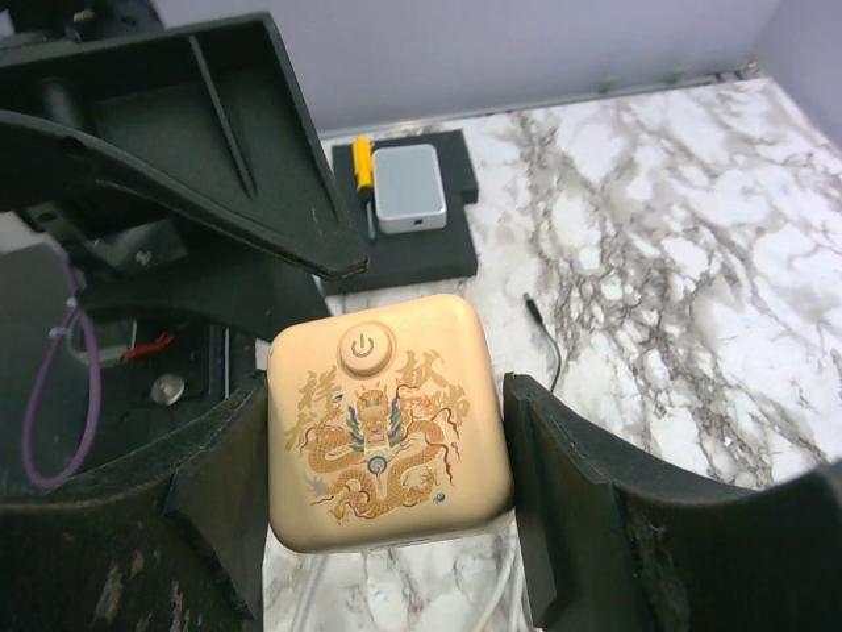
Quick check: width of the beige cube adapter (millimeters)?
54
